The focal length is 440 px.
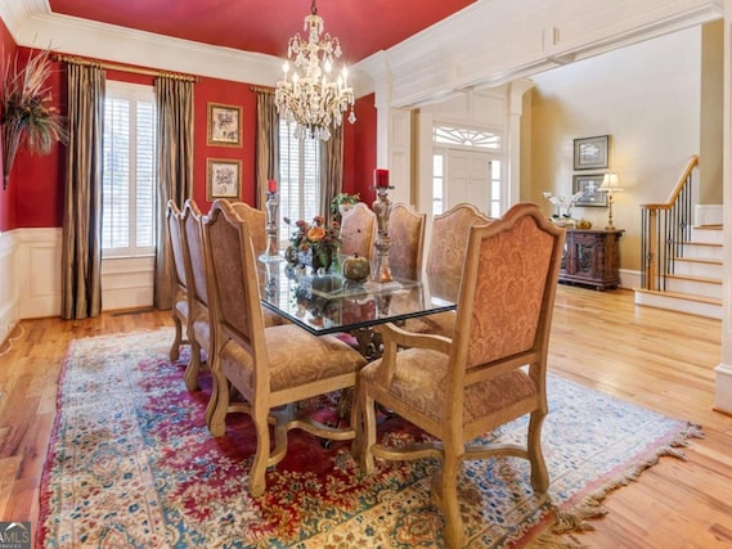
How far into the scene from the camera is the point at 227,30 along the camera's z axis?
459 centimetres

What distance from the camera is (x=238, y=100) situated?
17.9 feet

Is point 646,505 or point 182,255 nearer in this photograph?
point 646,505

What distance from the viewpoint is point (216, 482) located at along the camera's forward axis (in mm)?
1876

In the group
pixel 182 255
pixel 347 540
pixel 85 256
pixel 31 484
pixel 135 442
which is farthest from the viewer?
pixel 85 256

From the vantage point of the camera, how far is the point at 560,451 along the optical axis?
2155 mm

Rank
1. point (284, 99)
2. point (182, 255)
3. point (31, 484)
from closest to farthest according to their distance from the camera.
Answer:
1. point (31, 484)
2. point (182, 255)
3. point (284, 99)

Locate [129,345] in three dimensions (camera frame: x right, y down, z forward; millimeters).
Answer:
(-2013, 602, 3741)

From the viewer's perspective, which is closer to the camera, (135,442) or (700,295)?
(135,442)

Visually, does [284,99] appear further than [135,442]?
Yes

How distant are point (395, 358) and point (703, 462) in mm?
1575

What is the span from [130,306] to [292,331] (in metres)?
3.76

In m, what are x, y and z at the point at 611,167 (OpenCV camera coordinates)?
(3.80, -1.65, 6.91)

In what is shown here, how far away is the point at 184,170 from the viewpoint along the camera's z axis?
506 cm

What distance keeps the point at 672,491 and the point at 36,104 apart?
5161 mm

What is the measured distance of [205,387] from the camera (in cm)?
287

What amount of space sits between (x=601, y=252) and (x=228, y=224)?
20.4ft

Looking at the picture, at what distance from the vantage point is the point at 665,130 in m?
6.25

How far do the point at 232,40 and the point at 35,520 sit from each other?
4790 millimetres

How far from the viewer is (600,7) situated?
3.21 m

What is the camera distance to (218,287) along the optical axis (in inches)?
81.7

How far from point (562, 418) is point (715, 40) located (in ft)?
18.4

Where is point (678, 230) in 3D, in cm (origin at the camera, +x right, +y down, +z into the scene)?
(411, -57, 588)
